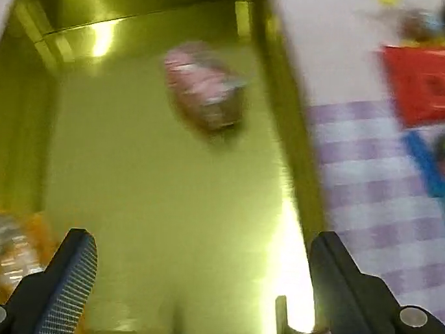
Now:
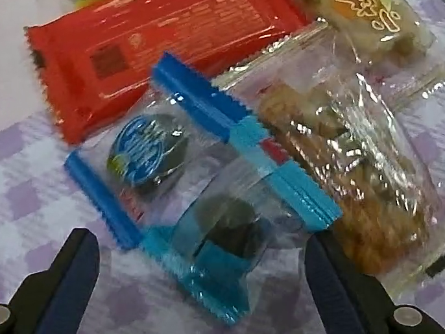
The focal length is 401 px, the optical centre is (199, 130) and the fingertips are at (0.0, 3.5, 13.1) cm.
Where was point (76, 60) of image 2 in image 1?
[415, 78]
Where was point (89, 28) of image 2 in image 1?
[423, 61]
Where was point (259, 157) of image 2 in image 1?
out of view
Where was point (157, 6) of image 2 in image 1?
out of view
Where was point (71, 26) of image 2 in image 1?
[411, 55]
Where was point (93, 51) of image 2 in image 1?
[426, 76]
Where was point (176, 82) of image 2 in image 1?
out of view
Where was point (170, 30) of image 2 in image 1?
out of view
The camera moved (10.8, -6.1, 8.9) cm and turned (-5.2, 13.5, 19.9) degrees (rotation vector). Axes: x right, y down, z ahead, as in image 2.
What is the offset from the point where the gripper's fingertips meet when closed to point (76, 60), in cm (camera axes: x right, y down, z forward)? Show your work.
In image 1: (415, 78)
Lens distortion: too large to triangulate
Estimated depth ≈ 15.3 cm
Right of the camera ≈ -4.9 cm
Down from the camera ≈ -2.8 cm
From the fingertips = (right, down, depth) - fingertips = (-4.9, -2.8, 15.3) - (0.0, 3.5, 13.1) = (-4.9, -6.3, 2.2) cm
Between the fingers? no
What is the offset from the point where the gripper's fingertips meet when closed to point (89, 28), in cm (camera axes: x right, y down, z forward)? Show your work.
In image 1: (423, 61)
Lens distortion: too large to triangulate
Estimated depth ≈ 15.8 cm
Right of the camera ≈ -4.6 cm
Down from the camera ≈ -4.2 cm
From the fingertips = (right, down, depth) - fingertips = (-4.6, -4.2, 15.8) - (0.0, 3.5, 13.1) = (-4.6, -7.7, 2.7) cm
Between the fingers? no
